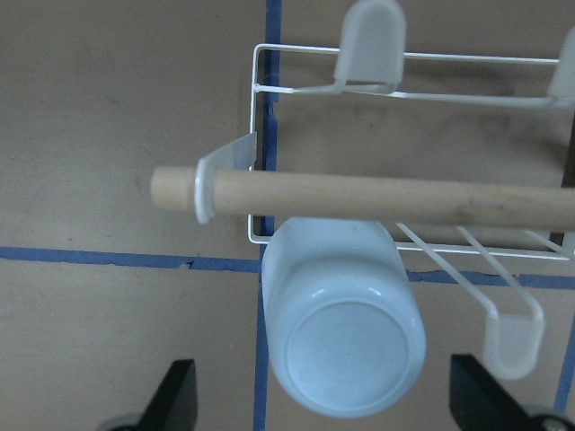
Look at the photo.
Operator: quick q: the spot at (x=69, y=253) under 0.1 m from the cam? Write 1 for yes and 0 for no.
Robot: 0
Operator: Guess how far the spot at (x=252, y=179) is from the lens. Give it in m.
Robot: 0.121
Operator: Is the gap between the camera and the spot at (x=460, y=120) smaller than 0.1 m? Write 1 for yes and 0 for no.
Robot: 0
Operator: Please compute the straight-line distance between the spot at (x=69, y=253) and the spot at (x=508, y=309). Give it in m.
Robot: 0.332
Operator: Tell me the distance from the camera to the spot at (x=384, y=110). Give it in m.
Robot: 0.281
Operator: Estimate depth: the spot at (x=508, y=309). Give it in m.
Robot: 0.314
